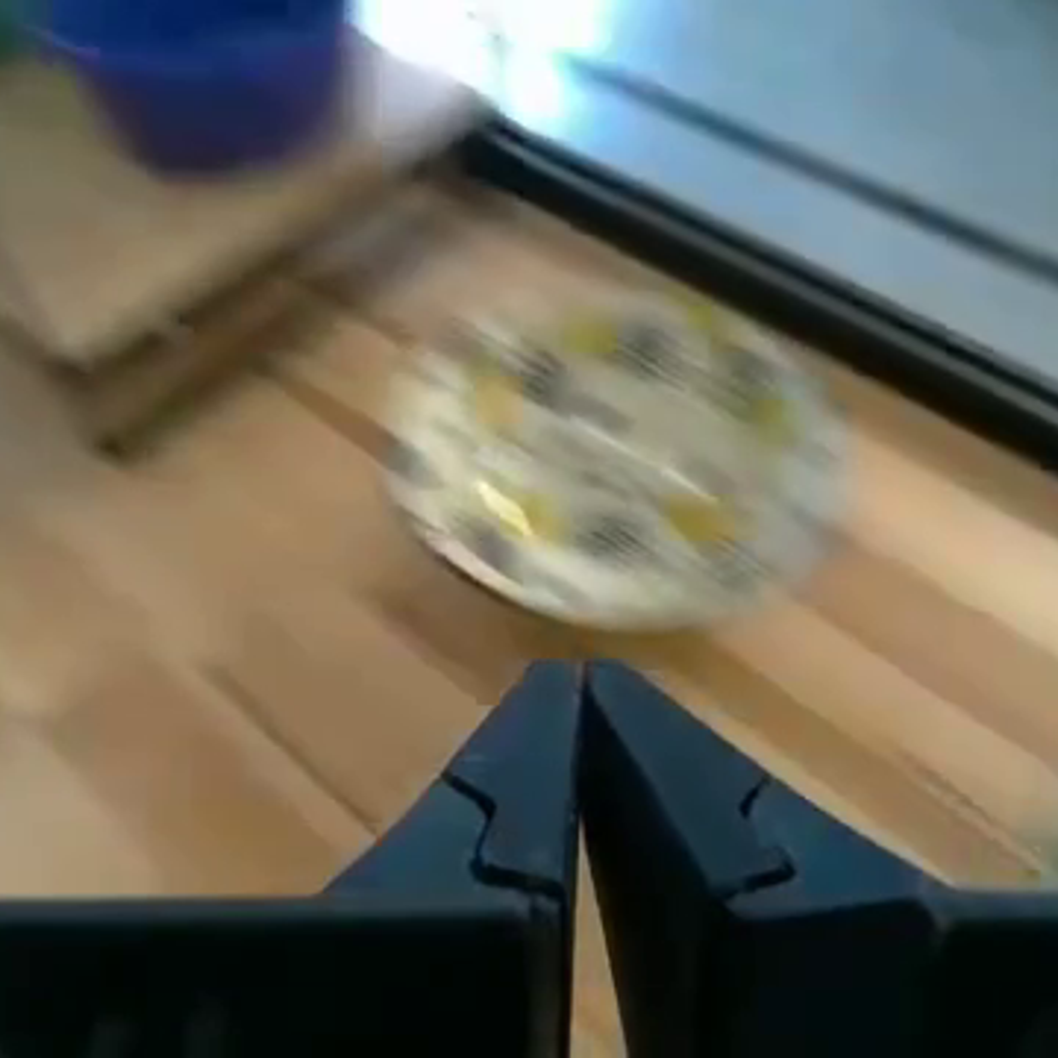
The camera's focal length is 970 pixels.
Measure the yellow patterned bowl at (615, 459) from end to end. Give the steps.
Actual span ≈ 12.1 cm
Opposite edges: (389, 462), (839, 462)
Apparent span = 839 − 389 = 450 px
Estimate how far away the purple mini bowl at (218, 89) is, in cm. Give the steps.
Actual span ≈ 8.5 cm
Opposite edges: (86, 86), (342, 86)
Apparent span = 342 − 86 = 256 px
Depth = focal length × actual span / apparent span = 970 × 8.5 / 256 = 32.2 cm
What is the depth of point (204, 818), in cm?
25.6
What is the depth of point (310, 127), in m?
0.339
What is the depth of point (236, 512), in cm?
31.5
